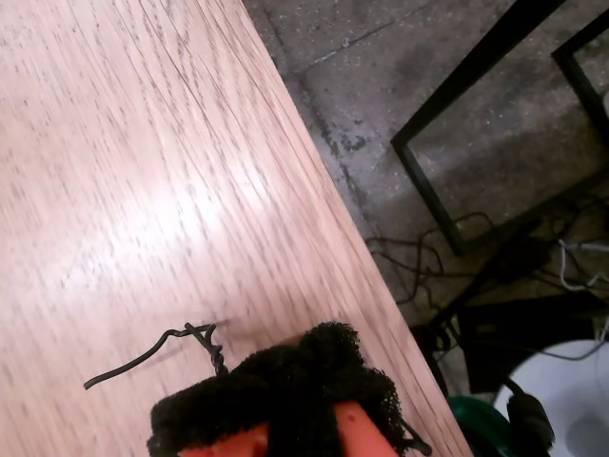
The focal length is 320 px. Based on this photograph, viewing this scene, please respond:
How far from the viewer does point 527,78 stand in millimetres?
441

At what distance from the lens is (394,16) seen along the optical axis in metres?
0.448

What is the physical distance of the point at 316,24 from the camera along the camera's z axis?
0.457m

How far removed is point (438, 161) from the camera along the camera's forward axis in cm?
45.2

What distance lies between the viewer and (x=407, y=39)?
0.448 m

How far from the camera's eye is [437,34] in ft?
1.462

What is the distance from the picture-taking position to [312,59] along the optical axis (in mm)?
458

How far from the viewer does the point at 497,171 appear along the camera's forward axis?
1.463ft

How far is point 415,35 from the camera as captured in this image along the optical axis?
0.447 m
